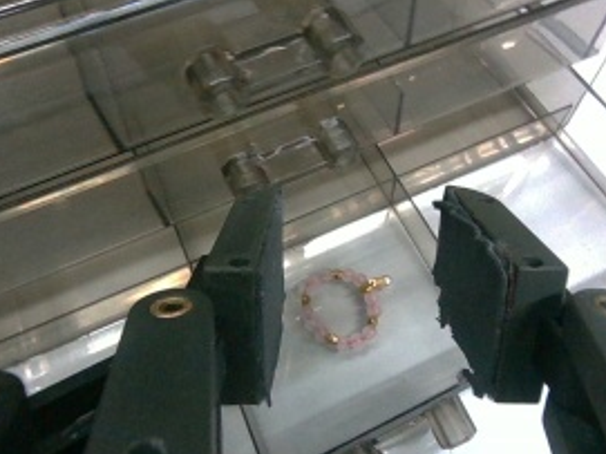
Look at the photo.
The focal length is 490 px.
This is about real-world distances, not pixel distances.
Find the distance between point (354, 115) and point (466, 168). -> Approx. 7.5 cm.
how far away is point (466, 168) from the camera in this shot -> Approx. 18.4 cm.
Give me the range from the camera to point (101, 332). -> Approx. 16.3 cm.
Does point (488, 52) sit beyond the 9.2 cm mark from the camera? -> Yep.
